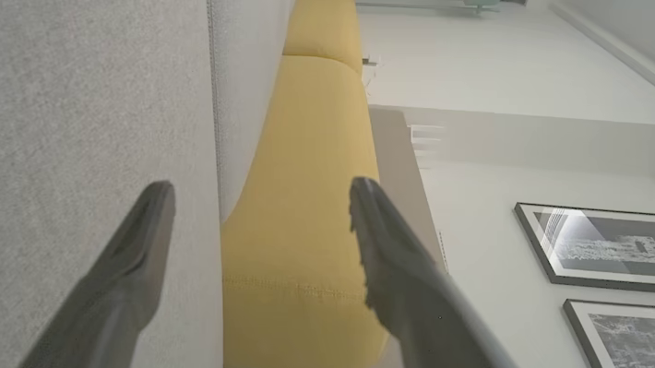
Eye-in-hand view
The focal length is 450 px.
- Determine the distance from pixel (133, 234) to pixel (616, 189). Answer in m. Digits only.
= 2.555
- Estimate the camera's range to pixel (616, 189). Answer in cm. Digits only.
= 225.4
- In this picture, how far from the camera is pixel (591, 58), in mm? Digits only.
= 2845
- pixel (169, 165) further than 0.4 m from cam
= No.
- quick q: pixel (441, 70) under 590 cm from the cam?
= Yes.
